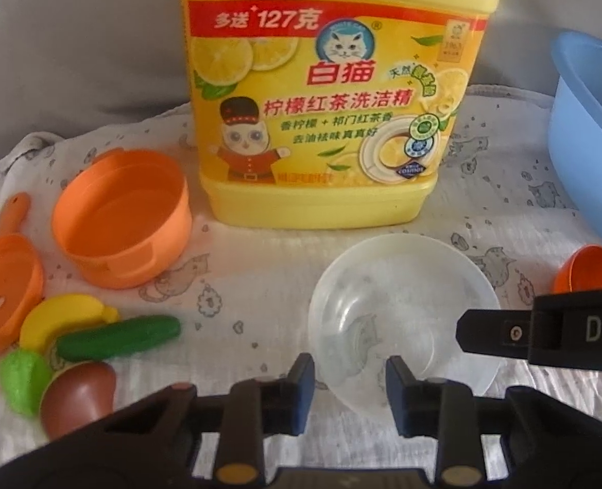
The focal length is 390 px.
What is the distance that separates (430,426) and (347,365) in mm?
99

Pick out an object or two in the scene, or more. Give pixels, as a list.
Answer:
- clear bowl (404, 325)

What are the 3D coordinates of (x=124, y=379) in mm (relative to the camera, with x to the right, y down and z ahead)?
(-97, 70, 182)

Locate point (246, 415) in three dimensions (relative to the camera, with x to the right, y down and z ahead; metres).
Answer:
(-0.013, 0.039, 0.081)

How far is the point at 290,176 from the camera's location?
20.9cm

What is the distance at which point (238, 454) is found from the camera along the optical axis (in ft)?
0.22

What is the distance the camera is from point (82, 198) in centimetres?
22.8

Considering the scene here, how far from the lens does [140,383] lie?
181 mm

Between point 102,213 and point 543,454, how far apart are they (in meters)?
0.27

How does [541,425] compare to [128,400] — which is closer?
[541,425]

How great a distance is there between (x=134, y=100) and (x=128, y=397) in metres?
0.27

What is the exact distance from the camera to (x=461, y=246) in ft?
0.78

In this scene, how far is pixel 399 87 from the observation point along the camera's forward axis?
16.8 centimetres

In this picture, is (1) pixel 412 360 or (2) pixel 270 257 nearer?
(1) pixel 412 360

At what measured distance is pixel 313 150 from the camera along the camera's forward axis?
0.20m

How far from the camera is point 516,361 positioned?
0.19 metres

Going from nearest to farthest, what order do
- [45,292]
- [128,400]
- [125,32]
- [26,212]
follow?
[128,400] → [45,292] → [26,212] → [125,32]

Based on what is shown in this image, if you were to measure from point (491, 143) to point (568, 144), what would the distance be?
69 millimetres
